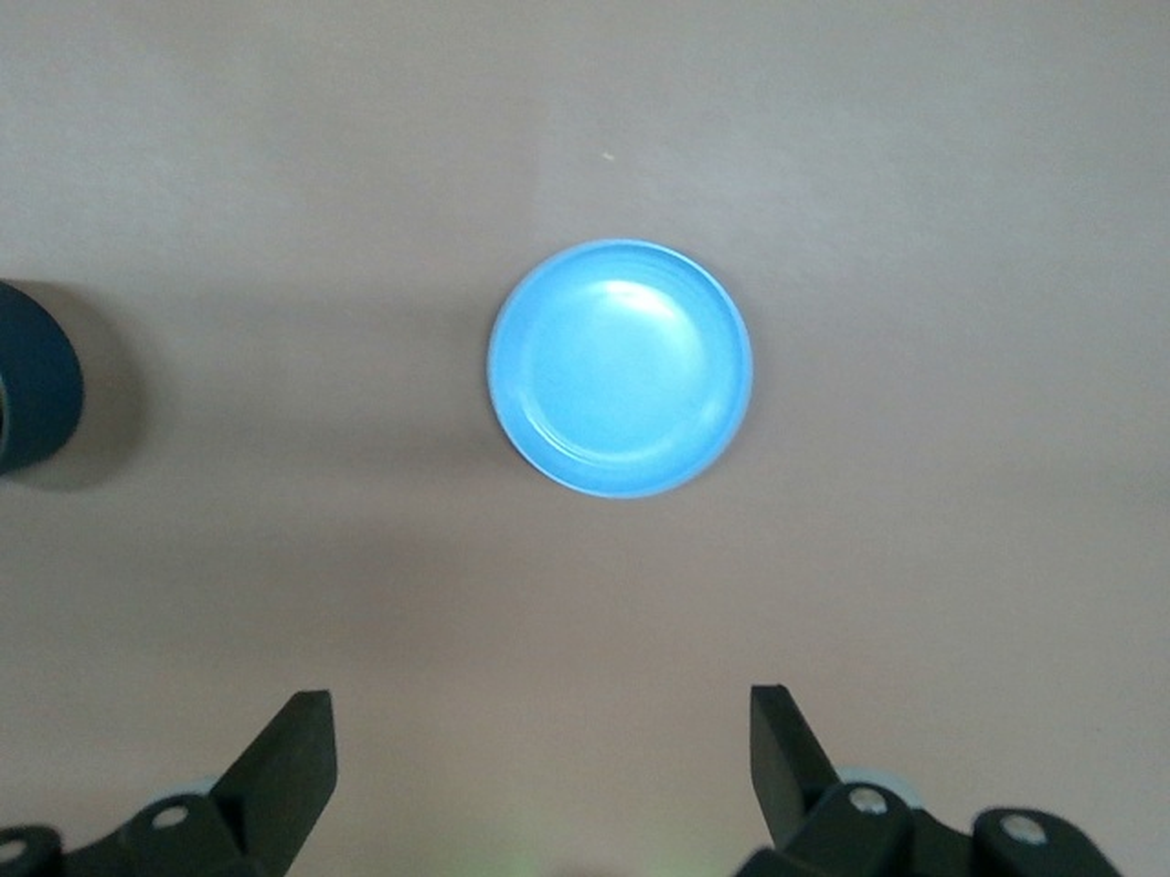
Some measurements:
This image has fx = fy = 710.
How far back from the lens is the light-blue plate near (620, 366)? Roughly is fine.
55 cm, roughly.
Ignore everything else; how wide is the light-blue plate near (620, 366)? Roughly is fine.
Probably around 20 cm.
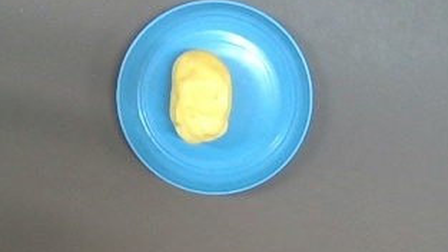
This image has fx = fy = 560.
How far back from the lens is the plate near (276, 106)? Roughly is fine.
57 cm, roughly.
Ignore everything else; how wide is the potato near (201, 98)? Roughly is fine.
Probably around 6 cm.
